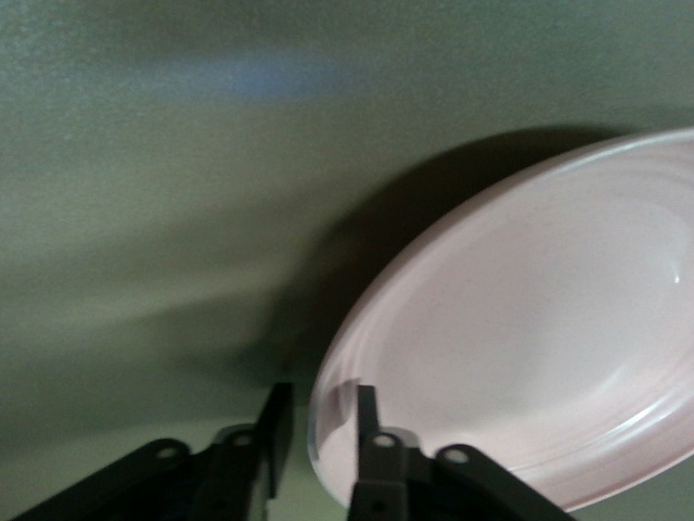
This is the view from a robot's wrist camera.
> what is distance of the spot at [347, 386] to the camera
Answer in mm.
146 mm
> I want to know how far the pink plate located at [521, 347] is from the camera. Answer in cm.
16.4 cm
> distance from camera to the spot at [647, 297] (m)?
0.164 m
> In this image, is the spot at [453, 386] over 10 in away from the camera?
No
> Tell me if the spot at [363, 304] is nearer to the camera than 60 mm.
No
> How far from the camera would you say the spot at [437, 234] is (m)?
0.111 m
